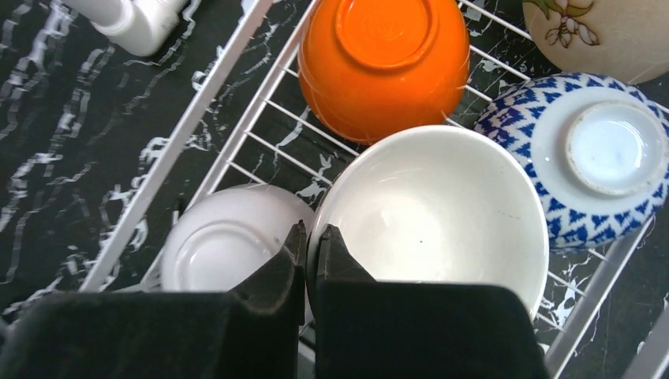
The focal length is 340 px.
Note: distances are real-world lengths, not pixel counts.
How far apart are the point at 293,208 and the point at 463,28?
144mm

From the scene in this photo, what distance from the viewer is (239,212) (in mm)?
199

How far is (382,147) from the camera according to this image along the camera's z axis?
0.140m

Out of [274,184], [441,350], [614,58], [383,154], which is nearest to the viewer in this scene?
[441,350]

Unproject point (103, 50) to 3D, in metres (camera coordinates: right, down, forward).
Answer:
(-0.211, -0.130, 0.308)

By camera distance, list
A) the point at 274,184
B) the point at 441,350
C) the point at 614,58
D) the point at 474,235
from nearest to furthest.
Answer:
the point at 441,350, the point at 474,235, the point at 614,58, the point at 274,184

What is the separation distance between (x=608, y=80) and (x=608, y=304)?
17.3 cm

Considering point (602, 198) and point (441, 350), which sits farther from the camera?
point (602, 198)

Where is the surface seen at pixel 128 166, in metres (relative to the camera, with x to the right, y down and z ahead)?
(-0.183, -0.024, 0.300)

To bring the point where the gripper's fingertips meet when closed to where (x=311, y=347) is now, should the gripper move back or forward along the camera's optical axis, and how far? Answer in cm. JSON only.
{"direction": "back", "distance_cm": 4.9}

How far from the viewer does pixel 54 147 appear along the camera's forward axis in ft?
1.008

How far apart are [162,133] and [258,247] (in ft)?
0.577

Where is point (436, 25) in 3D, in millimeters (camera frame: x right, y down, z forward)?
(54, -88, 180)

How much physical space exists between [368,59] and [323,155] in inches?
4.47

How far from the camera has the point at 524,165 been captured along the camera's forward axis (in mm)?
184

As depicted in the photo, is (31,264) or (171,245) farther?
(31,264)

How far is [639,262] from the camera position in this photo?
258mm

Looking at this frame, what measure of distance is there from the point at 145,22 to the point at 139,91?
0.205ft

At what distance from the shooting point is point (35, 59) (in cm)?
31.4

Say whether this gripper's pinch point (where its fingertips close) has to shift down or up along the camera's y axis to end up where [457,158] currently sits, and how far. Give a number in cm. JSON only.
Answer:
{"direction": "up", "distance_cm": 3.3}

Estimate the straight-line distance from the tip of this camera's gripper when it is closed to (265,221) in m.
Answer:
0.056

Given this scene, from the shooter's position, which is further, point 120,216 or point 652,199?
point 120,216

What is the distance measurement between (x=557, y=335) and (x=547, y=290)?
1.37 inches

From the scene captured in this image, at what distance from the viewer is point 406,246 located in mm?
173

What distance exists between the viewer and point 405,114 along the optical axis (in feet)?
0.652

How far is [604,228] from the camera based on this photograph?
0.594 ft

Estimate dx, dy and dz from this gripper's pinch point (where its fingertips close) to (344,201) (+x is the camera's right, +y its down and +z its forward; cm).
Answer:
(1.2, -1.4, 0.7)
